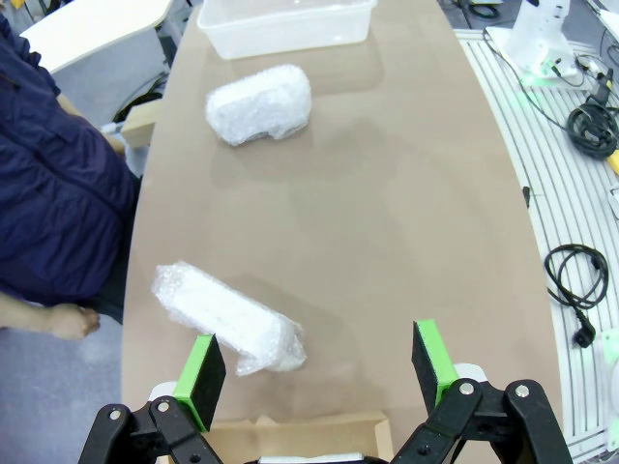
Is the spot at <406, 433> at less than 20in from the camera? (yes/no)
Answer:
yes
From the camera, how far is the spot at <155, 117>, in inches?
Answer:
59.8in
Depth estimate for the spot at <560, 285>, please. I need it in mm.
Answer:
502mm
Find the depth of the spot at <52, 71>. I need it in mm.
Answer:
786mm
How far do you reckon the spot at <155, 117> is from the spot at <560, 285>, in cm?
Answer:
170.6cm
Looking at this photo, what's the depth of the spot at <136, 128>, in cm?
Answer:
150.9cm
